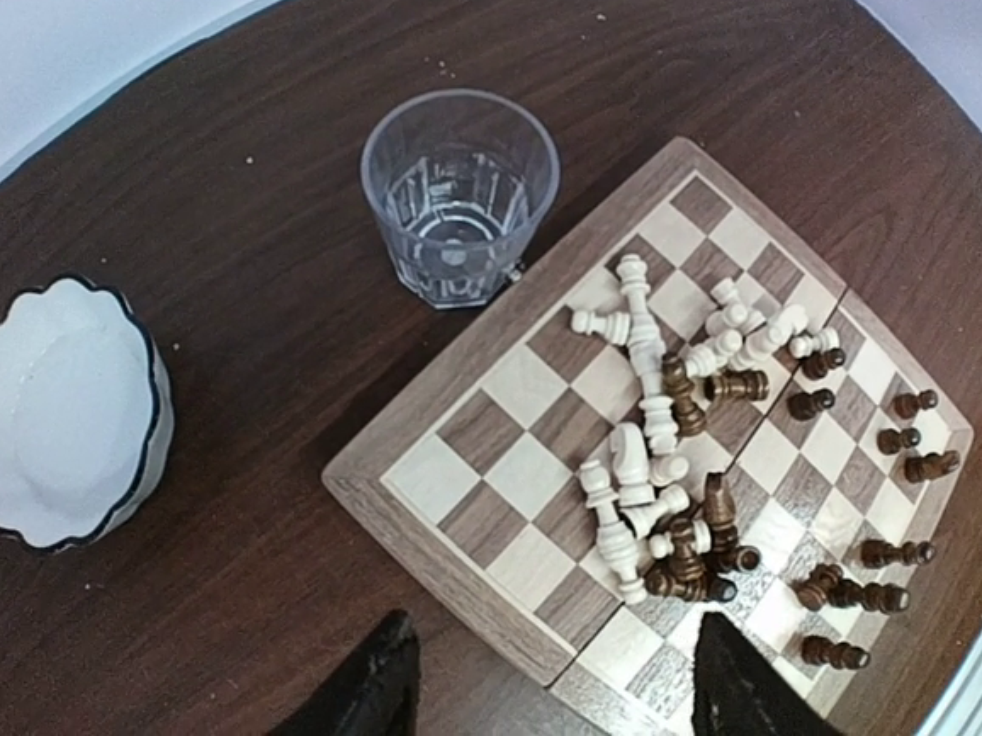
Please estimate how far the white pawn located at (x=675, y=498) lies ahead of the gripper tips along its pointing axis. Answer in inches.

5.5 inches

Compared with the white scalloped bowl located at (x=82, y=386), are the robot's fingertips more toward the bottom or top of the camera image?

bottom

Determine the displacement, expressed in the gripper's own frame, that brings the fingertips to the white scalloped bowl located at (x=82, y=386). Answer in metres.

0.261 metres left / 0.034 metres down / 0.145 metres forward

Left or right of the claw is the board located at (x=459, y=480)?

left

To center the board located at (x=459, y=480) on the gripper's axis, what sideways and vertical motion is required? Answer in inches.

1.8 inches left / 2.9 inches down

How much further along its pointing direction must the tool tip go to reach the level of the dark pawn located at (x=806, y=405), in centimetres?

18.3 centimetres

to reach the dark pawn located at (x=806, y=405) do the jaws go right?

yes

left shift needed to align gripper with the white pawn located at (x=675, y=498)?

no

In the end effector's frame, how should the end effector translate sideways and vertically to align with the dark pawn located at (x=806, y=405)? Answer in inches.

5.2 inches right / 2.3 inches down

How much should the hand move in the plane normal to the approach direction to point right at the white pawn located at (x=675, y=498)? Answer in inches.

2.1 inches right / 3.3 inches down

